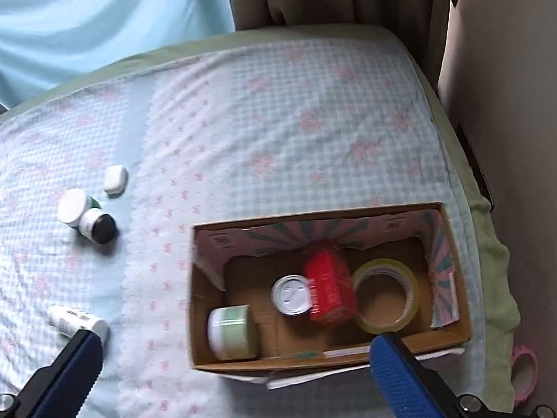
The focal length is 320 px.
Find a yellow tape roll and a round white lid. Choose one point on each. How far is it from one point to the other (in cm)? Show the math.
Yellow tape roll: pixel (395, 269), depth ≈ 36.9 cm
Round white lid: pixel (291, 291), depth ≈ 39.5 cm
Offset in the image plane ≈ 13.6 cm
Depth offset = 39.5 - 36.9 = 2.6 cm
Total distance = sqrt(offset in the image plane^2 + depth offset^2) = sqrt(13.6^2 + 2.6^2) = 13.8 cm
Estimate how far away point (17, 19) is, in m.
0.700
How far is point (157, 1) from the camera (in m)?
0.759
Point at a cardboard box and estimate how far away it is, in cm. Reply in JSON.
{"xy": [240, 258], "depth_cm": 46.2}
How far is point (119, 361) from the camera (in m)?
0.453
